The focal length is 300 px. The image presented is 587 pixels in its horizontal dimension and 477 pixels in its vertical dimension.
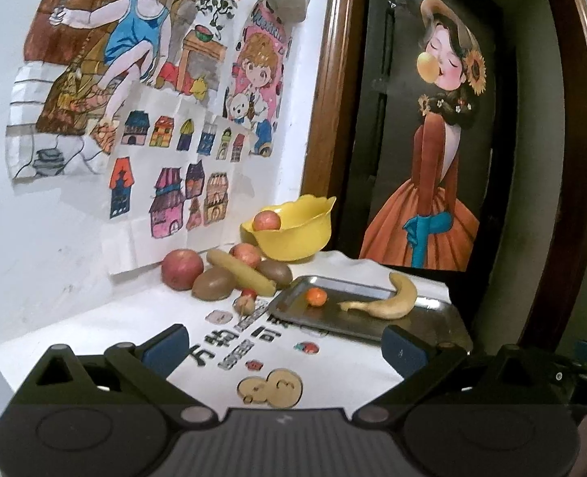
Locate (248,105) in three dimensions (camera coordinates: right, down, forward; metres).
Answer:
(-0.096, -0.288, 0.601)

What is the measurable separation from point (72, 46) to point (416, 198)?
1.131 m

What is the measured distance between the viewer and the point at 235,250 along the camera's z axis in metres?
0.531

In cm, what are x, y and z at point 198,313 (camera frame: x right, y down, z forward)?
(-12.8, 10.1, 38.6)

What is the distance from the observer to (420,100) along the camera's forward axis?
3.278ft

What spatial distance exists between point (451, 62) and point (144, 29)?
120.4cm

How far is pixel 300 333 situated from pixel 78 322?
0.946 ft

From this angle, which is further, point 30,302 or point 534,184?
point 534,184

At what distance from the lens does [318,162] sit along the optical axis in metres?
0.819

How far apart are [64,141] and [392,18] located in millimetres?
1185

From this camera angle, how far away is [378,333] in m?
0.403

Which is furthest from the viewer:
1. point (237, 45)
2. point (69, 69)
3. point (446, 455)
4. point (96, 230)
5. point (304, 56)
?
point (304, 56)

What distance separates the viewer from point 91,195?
304 millimetres

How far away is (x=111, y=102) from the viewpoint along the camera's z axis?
293 mm

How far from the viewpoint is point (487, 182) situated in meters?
1.154

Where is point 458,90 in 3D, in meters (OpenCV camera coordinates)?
(0.700, -0.635, 1.023)

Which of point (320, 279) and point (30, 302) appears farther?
point (320, 279)

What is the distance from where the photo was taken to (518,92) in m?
1.256

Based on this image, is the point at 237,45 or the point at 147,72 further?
the point at 237,45

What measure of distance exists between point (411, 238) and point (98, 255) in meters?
1.073

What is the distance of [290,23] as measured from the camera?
26.11 inches

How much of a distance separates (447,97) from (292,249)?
3.145 feet

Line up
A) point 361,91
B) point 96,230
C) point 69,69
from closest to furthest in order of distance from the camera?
point 69,69 < point 96,230 < point 361,91
